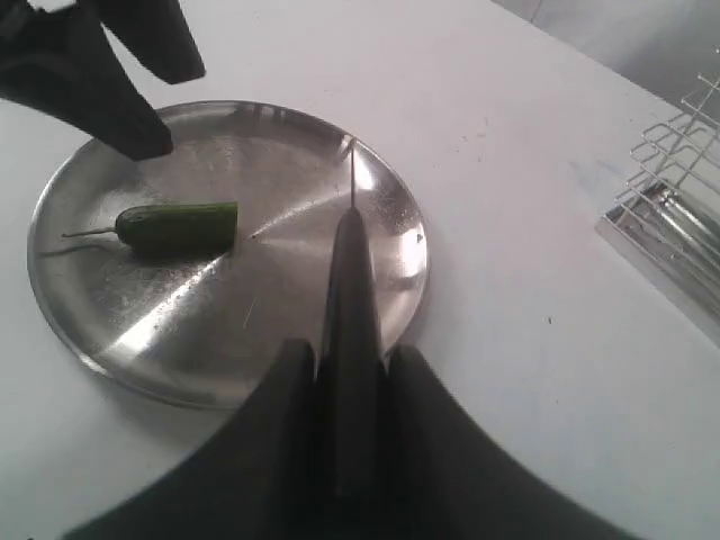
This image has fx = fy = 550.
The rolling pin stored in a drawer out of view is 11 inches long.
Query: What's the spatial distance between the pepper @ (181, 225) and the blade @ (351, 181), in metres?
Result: 0.145 meters.
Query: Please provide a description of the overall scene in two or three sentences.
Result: A round, silver-coloured plate rests on a pale surface and holds a green pepper with its stem attached. A long, dark, pointed object extends over the plate from the bottom of the view, where black gripper parts are visible. A wire rack stands at the right edge, and another dark shape enters from the upper left.
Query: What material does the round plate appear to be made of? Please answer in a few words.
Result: Shiny metal
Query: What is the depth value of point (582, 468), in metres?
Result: 0.352 meters.
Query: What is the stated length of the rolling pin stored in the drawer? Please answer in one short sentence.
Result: The rolling pin is 11 inches long.
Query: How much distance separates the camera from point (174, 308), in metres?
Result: 0.367 meters.
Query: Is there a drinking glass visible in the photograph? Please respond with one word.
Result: No
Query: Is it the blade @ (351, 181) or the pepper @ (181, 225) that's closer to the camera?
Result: The pepper.
